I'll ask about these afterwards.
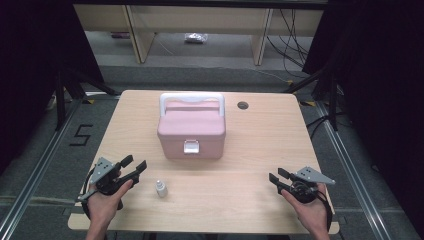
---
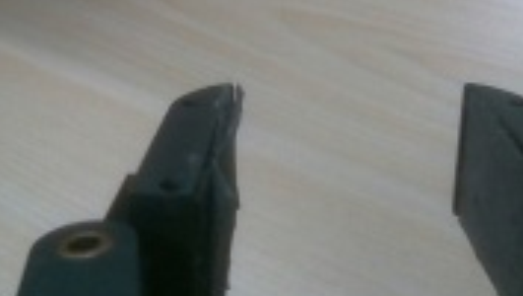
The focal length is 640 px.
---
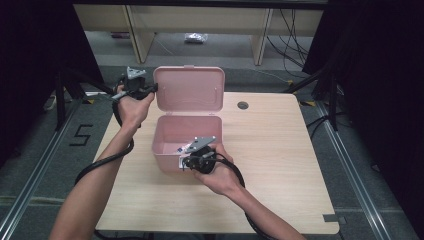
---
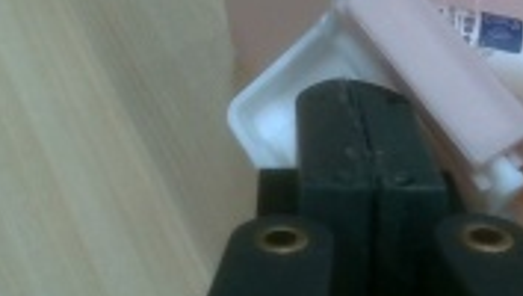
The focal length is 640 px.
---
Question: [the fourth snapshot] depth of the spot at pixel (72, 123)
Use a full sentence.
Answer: The picture puts the spot at pixel (72, 123) at a depth of 23.3 centimeters.

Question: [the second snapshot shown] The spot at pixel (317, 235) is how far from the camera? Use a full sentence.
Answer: The spot at pixel (317, 235) appears at a camera distance of 18.0 centimeters.

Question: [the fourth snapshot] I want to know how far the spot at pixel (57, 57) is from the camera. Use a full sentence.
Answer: The spot at pixel (57, 57) appears at a camera distance of 24.5 centimeters.

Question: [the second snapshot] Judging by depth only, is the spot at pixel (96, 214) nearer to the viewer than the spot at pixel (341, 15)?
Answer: yes

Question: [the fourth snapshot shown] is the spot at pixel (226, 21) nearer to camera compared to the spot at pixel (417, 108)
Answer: no

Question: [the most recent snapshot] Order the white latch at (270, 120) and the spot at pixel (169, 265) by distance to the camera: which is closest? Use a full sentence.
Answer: Of the two, the white latch at (270, 120) and the spot at pixel (169, 265), the one nearest the camera is the white latch at (270, 120).

